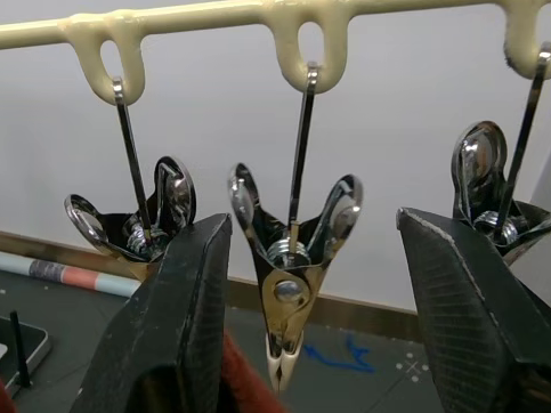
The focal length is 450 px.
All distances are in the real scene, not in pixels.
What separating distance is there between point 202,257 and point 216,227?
0.013m

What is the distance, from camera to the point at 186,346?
0.064m

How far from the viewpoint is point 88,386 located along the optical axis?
0.063 meters

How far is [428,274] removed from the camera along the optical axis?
0.295ft

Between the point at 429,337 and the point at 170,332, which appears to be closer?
the point at 170,332

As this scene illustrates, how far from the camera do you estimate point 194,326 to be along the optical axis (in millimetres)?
67

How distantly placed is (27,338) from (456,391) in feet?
3.543

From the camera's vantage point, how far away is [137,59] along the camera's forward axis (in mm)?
123

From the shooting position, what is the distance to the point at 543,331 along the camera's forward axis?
0.065 m

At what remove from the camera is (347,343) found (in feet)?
3.505

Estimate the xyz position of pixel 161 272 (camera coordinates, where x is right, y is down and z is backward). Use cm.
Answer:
(-1.9, 1.1, -7.6)

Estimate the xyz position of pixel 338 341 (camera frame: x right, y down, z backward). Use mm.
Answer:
(148, 319, -1073)

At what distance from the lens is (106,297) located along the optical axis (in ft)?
3.664

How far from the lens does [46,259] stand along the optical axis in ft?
3.856

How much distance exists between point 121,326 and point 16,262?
49.65 inches

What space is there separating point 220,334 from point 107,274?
1129 millimetres

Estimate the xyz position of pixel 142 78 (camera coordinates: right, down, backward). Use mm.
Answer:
(-39, -37, -127)

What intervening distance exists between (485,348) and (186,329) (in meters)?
0.044
